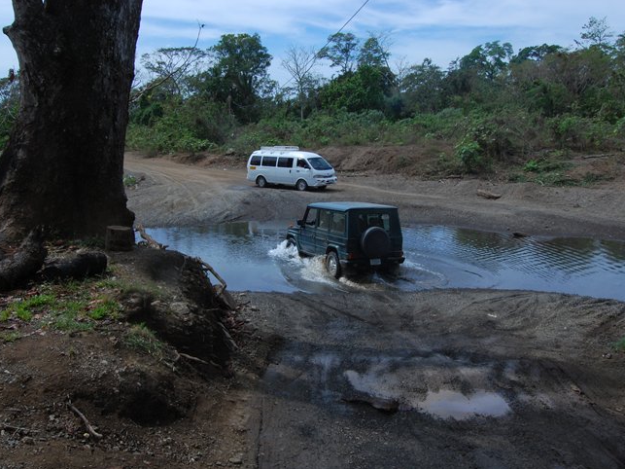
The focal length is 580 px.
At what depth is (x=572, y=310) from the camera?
34.7 ft

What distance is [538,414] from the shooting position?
6435mm

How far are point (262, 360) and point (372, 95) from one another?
48.0 metres

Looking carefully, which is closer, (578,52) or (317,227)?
(317,227)

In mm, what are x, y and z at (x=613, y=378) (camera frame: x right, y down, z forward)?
(3715, 1769, 7344)

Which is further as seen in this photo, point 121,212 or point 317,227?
point 317,227

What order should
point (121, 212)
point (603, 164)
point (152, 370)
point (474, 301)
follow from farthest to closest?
1. point (603, 164)
2. point (474, 301)
3. point (121, 212)
4. point (152, 370)

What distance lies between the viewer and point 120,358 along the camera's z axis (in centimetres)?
543

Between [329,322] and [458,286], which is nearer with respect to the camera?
[329,322]

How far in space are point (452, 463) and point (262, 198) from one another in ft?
77.5

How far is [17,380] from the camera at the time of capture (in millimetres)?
4712

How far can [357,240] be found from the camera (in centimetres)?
1408

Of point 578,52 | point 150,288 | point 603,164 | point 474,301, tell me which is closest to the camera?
point 150,288

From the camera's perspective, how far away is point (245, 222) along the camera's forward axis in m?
25.2

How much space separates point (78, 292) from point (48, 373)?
1.93 metres

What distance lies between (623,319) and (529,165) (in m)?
21.9

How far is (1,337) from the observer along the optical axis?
5.30 m

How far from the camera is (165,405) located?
531 cm

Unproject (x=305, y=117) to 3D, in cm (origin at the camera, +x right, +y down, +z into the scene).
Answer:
(-67, -1134, 5644)

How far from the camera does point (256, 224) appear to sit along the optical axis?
24.7m

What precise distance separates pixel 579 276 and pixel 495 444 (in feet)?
35.6

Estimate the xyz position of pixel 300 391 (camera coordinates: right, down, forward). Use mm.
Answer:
(-141, 1873, 6967)

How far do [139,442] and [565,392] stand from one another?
195 inches
